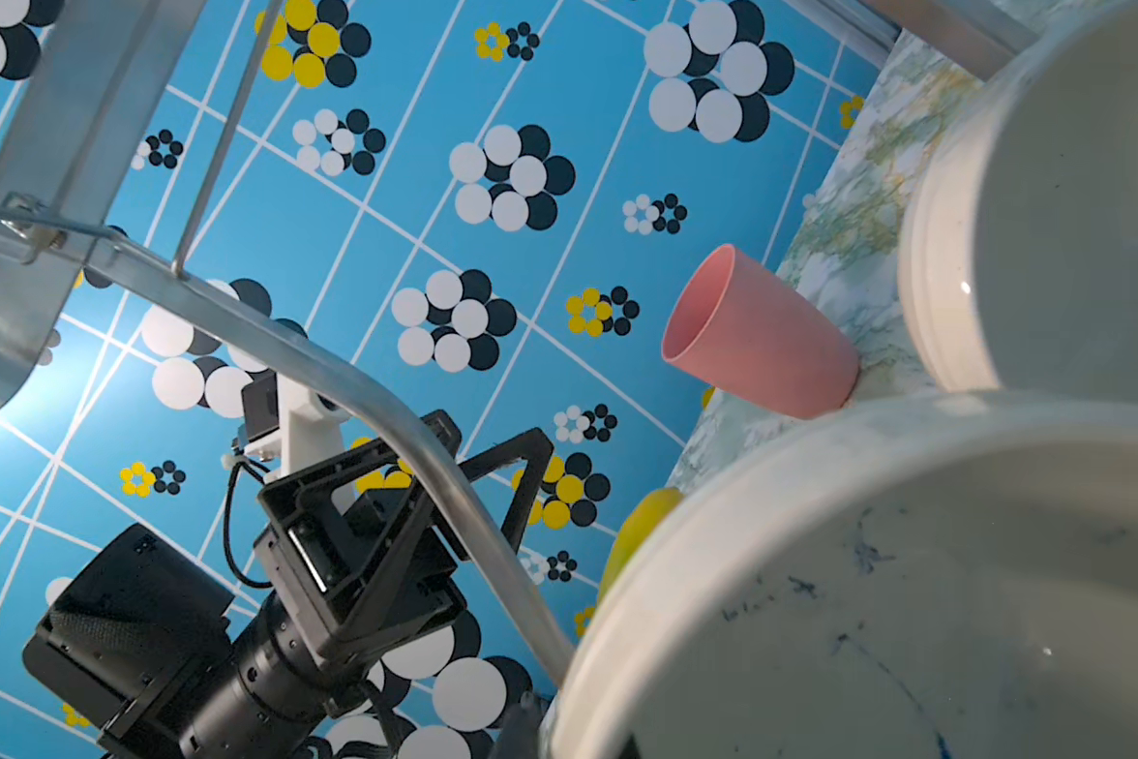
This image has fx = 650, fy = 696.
- Before I go further, how long is the pink cup?
- approx. 12.1 centimetres
- Camera-to-pink cup range?
- approx. 38.4 centimetres
